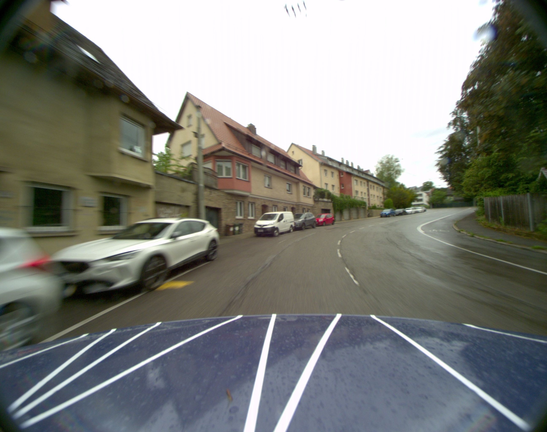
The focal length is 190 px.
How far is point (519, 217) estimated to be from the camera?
961 centimetres

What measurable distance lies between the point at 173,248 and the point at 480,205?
2231 centimetres

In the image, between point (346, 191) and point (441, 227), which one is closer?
point (441, 227)

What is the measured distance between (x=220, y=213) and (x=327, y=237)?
8062mm

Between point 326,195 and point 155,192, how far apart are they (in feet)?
80.1

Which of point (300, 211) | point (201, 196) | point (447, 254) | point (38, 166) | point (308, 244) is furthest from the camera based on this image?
point (300, 211)

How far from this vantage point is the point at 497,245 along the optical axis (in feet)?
27.8

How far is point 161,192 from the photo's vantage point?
9568 mm

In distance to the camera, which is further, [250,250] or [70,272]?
[250,250]

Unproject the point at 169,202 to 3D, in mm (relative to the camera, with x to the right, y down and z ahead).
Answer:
(-5445, -797, 9938)

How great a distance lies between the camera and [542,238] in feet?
26.8

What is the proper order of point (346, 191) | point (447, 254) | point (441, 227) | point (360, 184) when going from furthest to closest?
point (360, 184) > point (346, 191) > point (441, 227) > point (447, 254)

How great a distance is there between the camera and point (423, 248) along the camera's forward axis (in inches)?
348

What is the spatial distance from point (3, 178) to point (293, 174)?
22175 millimetres

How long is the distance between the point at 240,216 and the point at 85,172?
11.4 metres

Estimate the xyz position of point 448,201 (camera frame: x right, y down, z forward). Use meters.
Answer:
(65.49, -6.40, 72.49)

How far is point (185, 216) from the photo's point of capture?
36.6ft

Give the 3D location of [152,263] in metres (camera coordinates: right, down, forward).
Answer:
(-2.56, 0.95, 4.03)

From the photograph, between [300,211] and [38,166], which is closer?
[38,166]

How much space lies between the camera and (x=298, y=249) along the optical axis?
9.48 m

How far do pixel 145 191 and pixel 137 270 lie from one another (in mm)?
5804

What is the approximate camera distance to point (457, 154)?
1143 inches

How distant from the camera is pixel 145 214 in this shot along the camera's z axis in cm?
814
